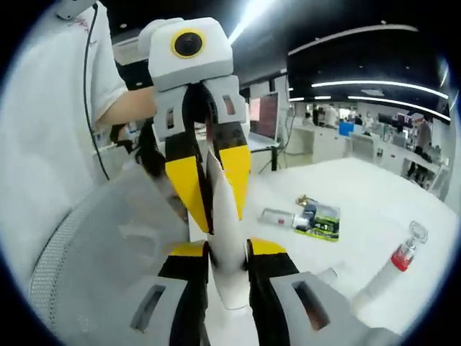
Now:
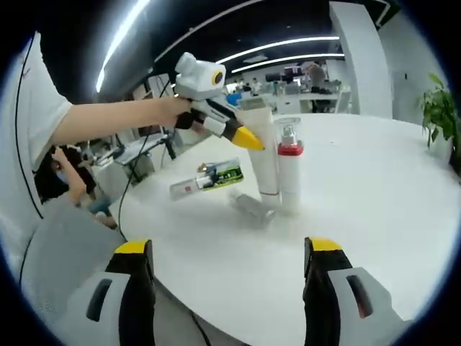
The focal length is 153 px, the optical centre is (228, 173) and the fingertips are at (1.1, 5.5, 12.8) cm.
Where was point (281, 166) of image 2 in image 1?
[384, 270]
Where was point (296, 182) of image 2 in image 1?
[381, 290]
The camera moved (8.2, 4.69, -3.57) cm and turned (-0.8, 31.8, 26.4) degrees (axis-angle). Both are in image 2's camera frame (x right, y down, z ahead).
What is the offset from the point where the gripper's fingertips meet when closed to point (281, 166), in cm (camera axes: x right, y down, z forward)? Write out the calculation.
Same point in image 1: (384, 270)
Lens distortion: too large to triangulate
Depth by eye ≈ 22.5 cm
Right of the camera ≈ 8.1 cm
Down from the camera ≈ -1.2 cm
Offset = (right, down, depth) - fingertips = (8.1, -1.2, 22.5) - (1.1, 5.5, 12.8) = (7.0, -6.7, 9.7) cm
Would the fingertips close on that exact spot? no
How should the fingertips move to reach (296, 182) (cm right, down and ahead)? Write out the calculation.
Same point in image 1: (381, 290)
Lens distortion: too large to triangulate
Depth by eye ≈ 22.2 cm
Right of the camera ≈ 10.6 cm
Down from the camera ≈ 1.4 cm
Offset = (right, down, depth) - fingertips = (10.6, 1.4, 22.2) - (1.1, 5.5, 12.8) = (9.5, -4.1, 9.4) cm
Would the fingertips close on that exact spot? no
